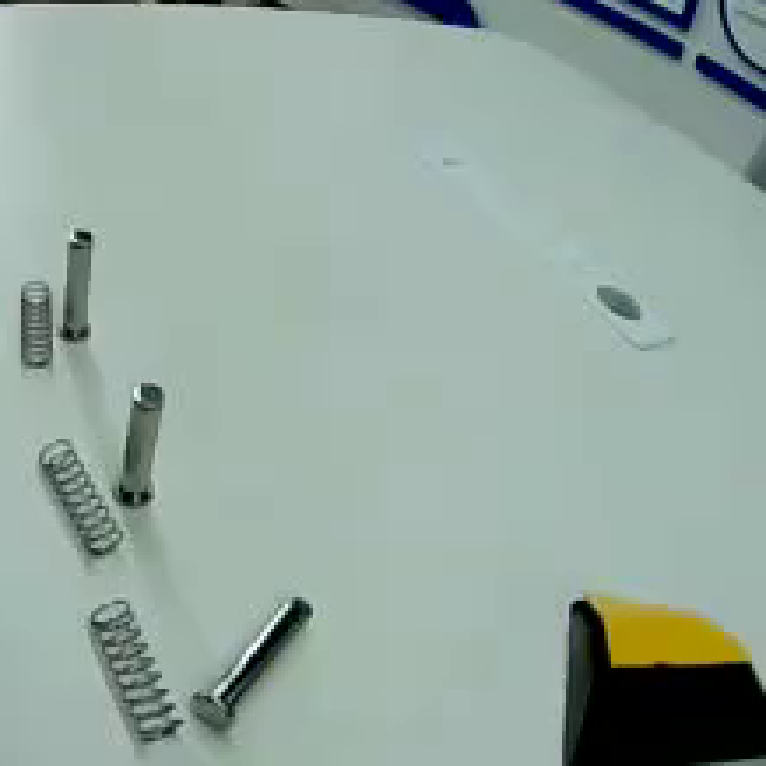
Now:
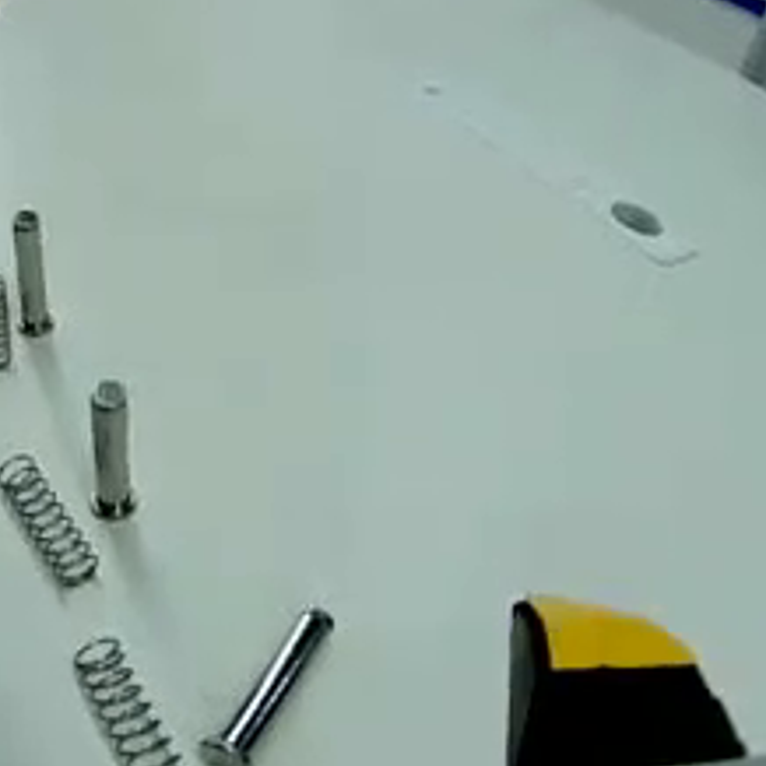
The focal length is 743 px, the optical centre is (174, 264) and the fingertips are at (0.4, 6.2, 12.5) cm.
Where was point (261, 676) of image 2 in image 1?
[245, 647]
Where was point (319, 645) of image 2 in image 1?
[297, 628]
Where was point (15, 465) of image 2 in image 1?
[56, 448]
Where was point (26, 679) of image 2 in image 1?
[45, 633]
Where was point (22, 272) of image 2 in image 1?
[71, 284]
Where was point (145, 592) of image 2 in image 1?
[155, 570]
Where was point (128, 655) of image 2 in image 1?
[138, 618]
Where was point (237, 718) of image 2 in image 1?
[223, 678]
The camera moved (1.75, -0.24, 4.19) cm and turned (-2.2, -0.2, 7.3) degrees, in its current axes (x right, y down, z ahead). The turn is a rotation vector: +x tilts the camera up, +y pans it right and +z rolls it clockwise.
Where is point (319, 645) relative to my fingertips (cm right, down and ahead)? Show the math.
In image 1: (297, 628)
Lens distortion: large, but it mostly cancels out here
Corrected for the turn = (297, 628) rotated by (2.2, 0.2, -7.3) degrees = (340, 575)
Shift in y = 575 - 645 = -70 px
Pixels from centre = 575 - 264 = 311 px
Depth = (focal length · move down - pixels from centre · move ahead) / shift = (743 · (-0.24) - 311 · 4.19) / (-70) = (-178.32 - 1303.09) / (-70) = -1481.41 / (-70) = 21.2 cm
Right of the camera ≈ 4.6 cm
Down from the camera ≈ 12.2 cm
From the fingertips = (right, down, depth) - fingertips = (4.6, 12.2, 21.2) - (0.4, 6.2, 12.5) = (4.2, 6.0, 8.7) cm
Between the fingers? no
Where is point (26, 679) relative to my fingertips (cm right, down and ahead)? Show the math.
In image 1: (45, 633)
Lens distortion: too large to triangulate
Estimated depth ≈ 19.8 cm
Right of the camera ≈ -4.5 cm
Down from the camera ≈ 12.7 cm
From the fingertips = (right, down, depth) - fingertips = (-4.5, 12.7, 19.8) - (0.4, 6.2, 12.5) = (-4.9, 6.5, 7.3) cm
Between the fingers? no
